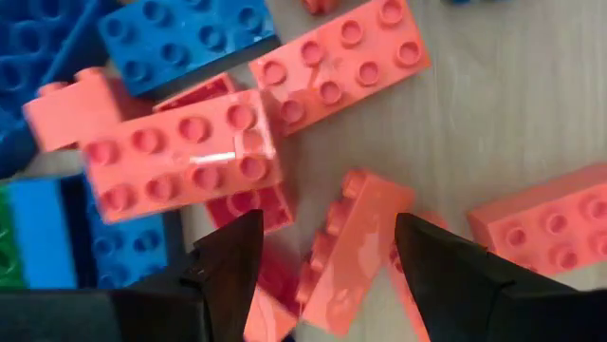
Question: If I exchange the positions of the orange block @ (363,51) and the orange brick @ (79,108), which way does the orange brick @ (79,108) travel in this photo, right or left?
Answer: right

Question: If I drag the orange brick @ (79,108) straight away from the orange block @ (363,51), which way does it move in the image, right or left?
Answer: left

Question: If the photo were rotated 90 degrees clockwise, which would be further right: the orange brick @ (79,108) or the green block @ (9,251)?
Answer: the orange brick

Question: Would the right arm have the shorter reach to the green block @ (9,251), if arms stood at the photo's left and right edges?
Answer: no

Question: If the gripper ignored the item closer to the image's top edge, which of the green block @ (9,251) or the orange block @ (363,51) would it pick?
Answer: the green block

Question: Measured horizontally, which side edge of the photo is a shorter distance from the green block @ (9,251): right or left?
Answer: left

